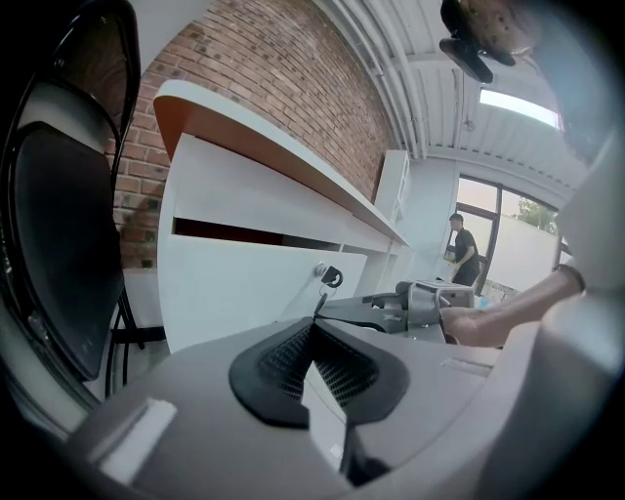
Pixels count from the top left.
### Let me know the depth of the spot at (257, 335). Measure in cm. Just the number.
7.6

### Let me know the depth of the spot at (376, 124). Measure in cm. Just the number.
136.6

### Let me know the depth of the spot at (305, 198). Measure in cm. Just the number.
22.0

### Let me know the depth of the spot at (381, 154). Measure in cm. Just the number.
166.2

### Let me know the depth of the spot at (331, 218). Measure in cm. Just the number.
28.2

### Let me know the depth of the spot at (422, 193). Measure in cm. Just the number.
226.2

